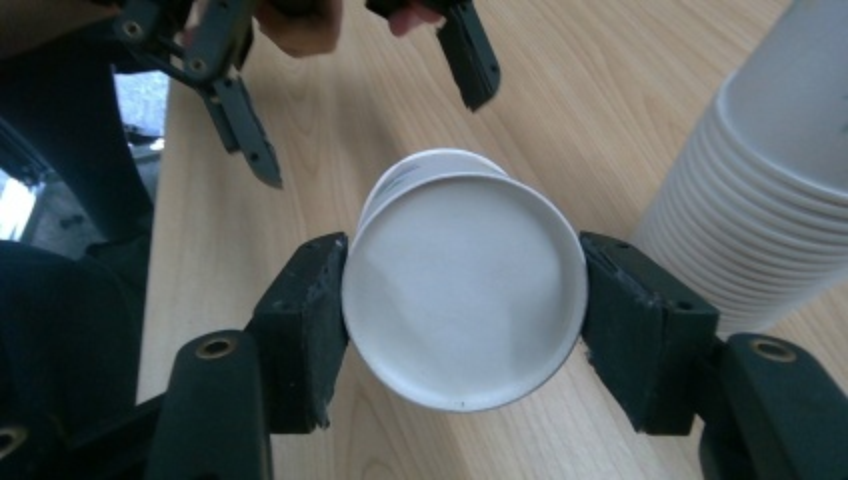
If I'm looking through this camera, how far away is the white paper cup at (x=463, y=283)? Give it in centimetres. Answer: 8.8cm
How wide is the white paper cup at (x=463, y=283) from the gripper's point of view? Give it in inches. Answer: 1.9in
